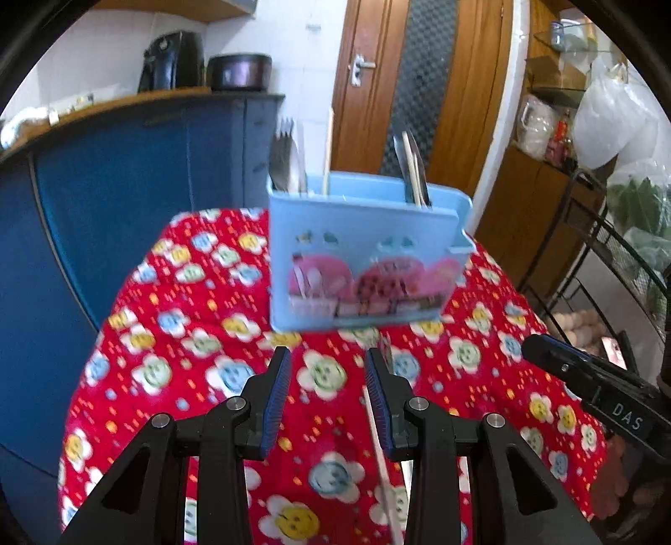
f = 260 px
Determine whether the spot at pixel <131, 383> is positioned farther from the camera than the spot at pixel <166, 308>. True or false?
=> false
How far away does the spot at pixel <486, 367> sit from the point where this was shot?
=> about 22.7 centimetres
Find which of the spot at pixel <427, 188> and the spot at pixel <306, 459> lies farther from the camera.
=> the spot at pixel <427, 188>
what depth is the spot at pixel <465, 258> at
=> about 22.4 centimetres
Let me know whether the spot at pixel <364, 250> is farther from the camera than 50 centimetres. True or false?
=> false
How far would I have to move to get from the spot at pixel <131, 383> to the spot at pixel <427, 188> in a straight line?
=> about 32.9 centimetres
